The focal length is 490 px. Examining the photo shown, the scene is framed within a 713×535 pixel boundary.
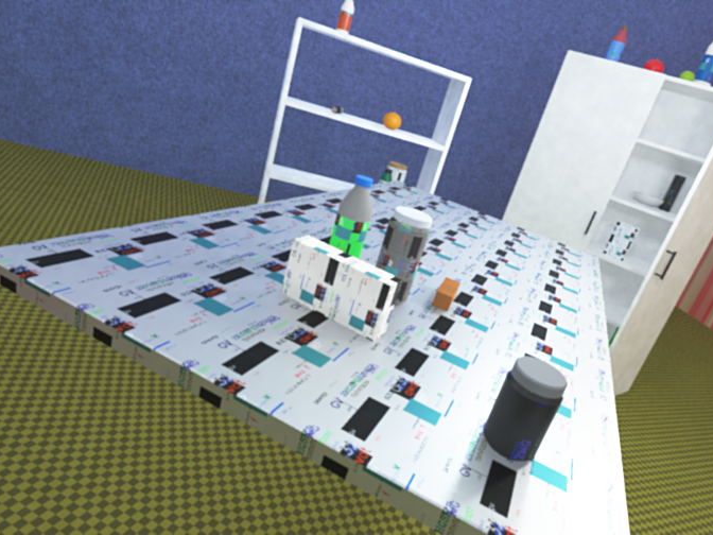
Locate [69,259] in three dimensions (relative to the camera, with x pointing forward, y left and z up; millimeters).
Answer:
(679, 374, 10)

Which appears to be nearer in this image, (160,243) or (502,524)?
(502,524)

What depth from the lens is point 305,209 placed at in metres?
1.19

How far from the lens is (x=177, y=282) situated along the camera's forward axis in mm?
696

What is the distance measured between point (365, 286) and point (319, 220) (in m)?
0.50

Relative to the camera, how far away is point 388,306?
0.68 m

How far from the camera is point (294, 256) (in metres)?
0.72

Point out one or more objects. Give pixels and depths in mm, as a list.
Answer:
- jar (404, 247): 773 mm
- bottle (353, 219): 833 mm
- block (446, 294): 843 mm

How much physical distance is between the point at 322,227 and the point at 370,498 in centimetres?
72.8

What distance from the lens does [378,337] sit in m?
0.69

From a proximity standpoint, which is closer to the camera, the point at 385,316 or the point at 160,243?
the point at 385,316

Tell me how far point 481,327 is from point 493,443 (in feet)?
1.06

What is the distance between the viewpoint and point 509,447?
0.51 meters

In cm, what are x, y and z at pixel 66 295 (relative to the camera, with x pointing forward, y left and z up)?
(60.0, 33.4, -3.3)

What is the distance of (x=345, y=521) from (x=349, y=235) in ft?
2.51

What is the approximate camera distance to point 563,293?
114.1 cm

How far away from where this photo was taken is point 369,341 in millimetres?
683

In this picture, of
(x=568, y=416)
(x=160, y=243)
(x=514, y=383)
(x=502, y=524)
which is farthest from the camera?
(x=160, y=243)
